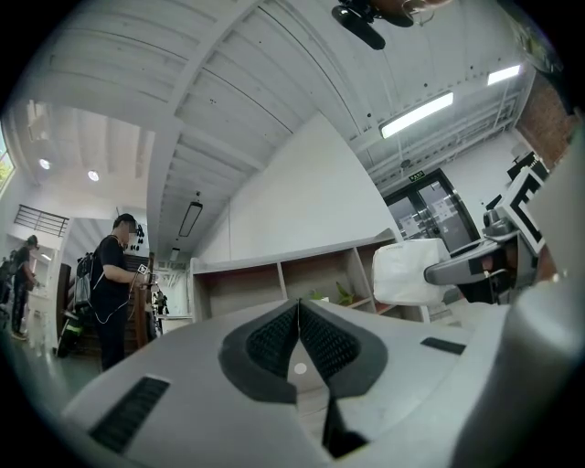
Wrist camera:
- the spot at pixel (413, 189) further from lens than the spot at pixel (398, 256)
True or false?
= True.
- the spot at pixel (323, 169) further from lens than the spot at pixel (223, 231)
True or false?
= False.
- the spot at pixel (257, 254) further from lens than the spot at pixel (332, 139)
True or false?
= True.
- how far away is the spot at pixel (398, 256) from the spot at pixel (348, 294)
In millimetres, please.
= 409
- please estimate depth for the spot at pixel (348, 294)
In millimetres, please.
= 511
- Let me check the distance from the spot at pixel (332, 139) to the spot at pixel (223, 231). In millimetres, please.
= 2113
